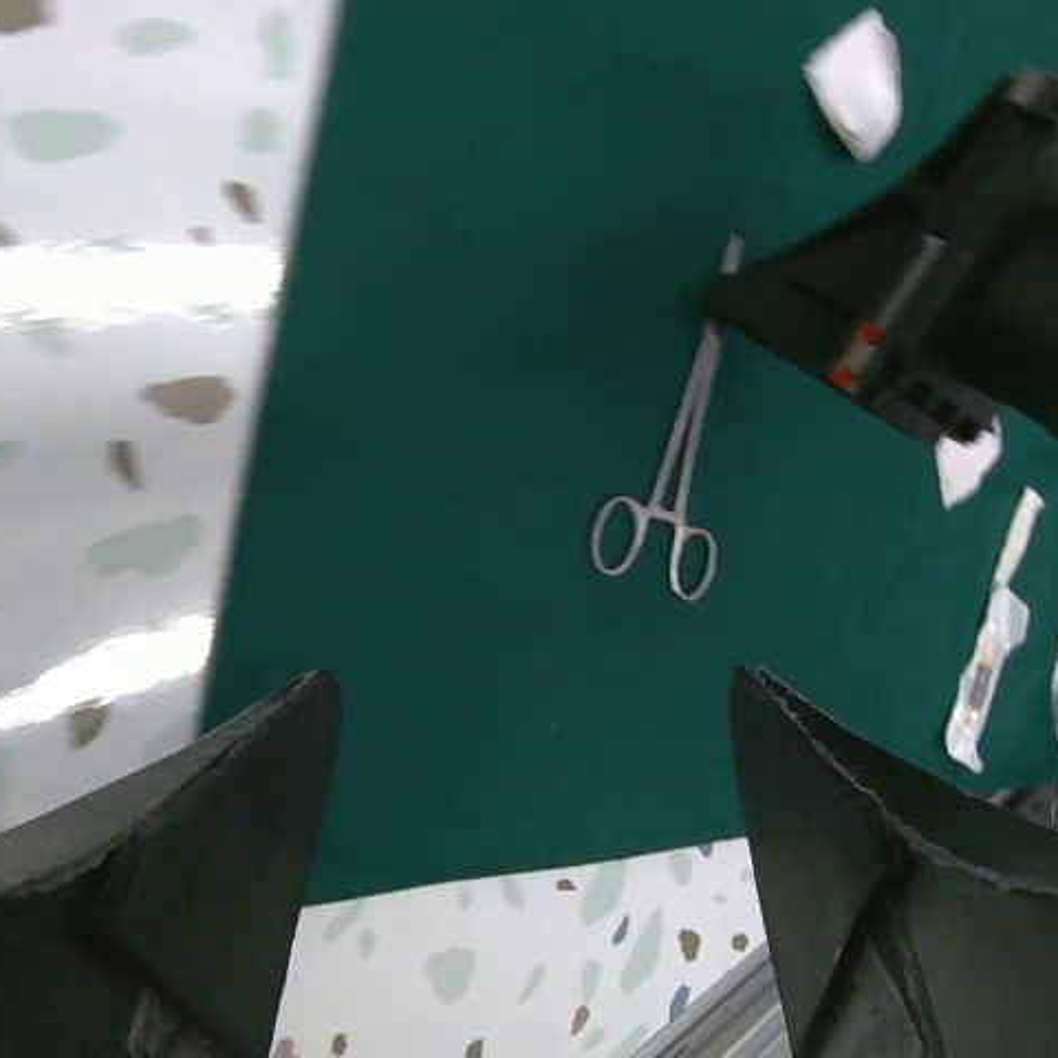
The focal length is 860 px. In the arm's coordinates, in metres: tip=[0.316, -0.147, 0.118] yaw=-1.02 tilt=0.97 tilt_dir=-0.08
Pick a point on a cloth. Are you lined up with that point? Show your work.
Cloth: at (536, 175)
Where the gripper would land if it went straight down: (283, 591)
Error right in the picture ≈ 0.085 m
Error up in the picture ≈ 0.123 m
Picture right, in the arm's axes = (cos(yaw), sin(yaw)) = (cos(-1.02), sin(-1.02)) = (0.523, -0.852)
Picture up, in the arm's axes = (-sin(yaw), cos(yaw)) = (0.852, 0.523)
Move = error right * picture right + error up * picture up = 0.085 * (0.523, -0.852) + 0.123 * (0.852, 0.523) = (0.149, -0.008) m
New position = tip + move = (0.316, -0.147) + (0.149, -0.008) = (0.465, -0.155) m
Distance to move = sqrt(0.149^2 + (-0.008)^2) = 0.149 m
Lined up (within 0.02 m)? 0.149 >= 0.02, so no
